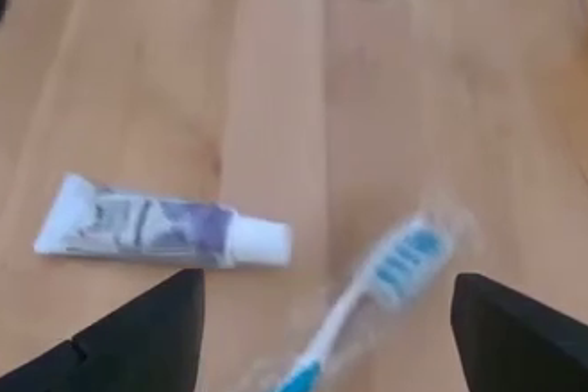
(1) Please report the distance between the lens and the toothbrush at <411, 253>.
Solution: about 213 mm
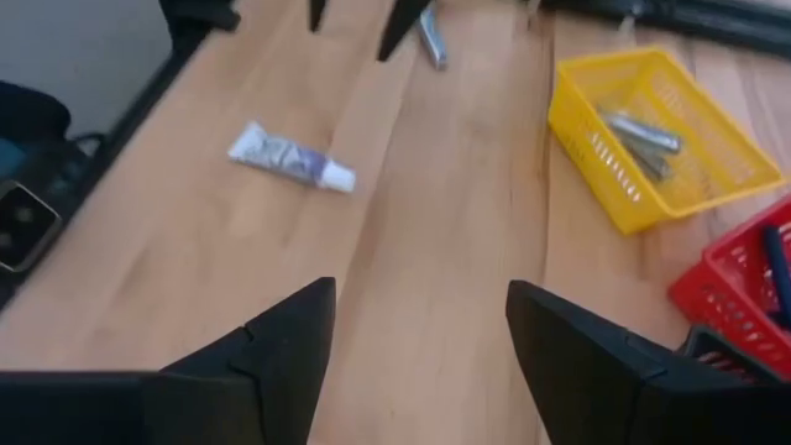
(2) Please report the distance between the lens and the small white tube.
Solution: about 307 mm
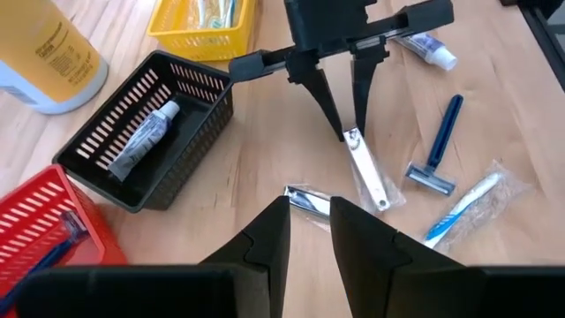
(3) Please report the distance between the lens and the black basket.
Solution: about 326 mm
